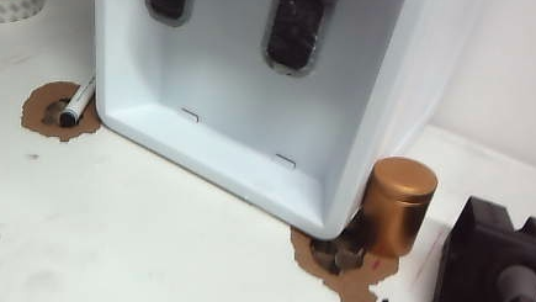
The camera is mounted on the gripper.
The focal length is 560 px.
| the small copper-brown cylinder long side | 0.08 meters. |
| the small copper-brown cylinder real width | 0.04 meters. |
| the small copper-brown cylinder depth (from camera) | 0.41 meters. |
